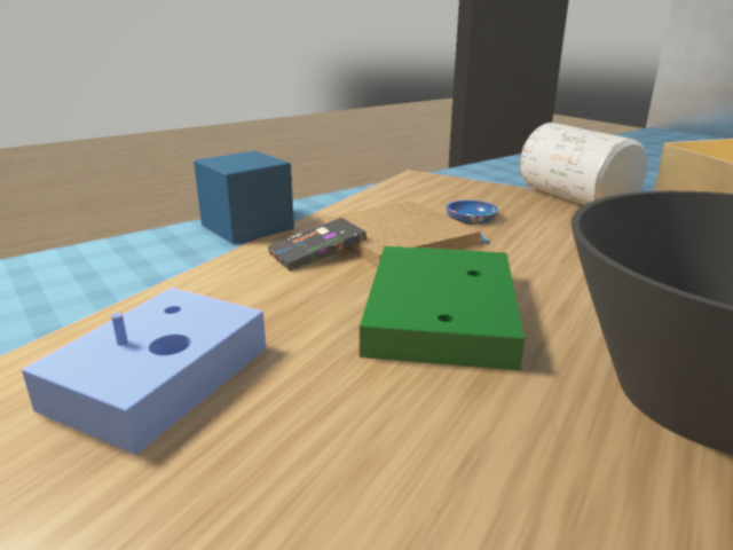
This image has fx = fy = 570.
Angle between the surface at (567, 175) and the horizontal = 86°
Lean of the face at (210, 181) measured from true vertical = 0°
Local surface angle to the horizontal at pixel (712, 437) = 65°
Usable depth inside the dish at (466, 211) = 0.8 cm
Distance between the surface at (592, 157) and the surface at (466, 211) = 13.0 cm
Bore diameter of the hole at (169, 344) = 2.2 cm
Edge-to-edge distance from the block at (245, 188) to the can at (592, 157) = 26.6 cm
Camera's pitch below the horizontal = 25°
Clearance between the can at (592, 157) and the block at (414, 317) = 18.1 cm
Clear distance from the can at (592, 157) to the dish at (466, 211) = 7.8 cm
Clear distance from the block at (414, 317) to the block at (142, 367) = 5.7 cm
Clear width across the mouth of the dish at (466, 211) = 4.5 cm
